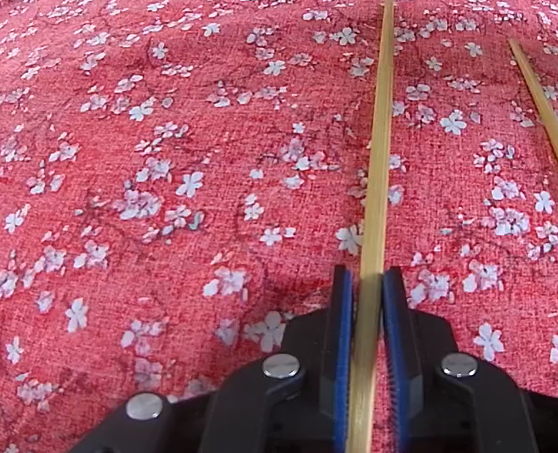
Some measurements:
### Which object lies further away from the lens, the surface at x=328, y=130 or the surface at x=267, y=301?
It would be the surface at x=328, y=130.

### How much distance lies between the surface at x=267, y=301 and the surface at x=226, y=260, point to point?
About 0.7 in.

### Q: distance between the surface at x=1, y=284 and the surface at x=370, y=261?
~5.2 in

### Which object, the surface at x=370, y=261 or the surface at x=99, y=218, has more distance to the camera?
The surface at x=99, y=218 is more distant.

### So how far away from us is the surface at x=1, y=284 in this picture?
5.4 in or so.

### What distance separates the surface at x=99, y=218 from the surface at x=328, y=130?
Best guess: 3.6 in.

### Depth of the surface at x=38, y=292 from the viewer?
5.3 in, roughly.

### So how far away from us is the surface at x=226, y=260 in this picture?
5.4 in.

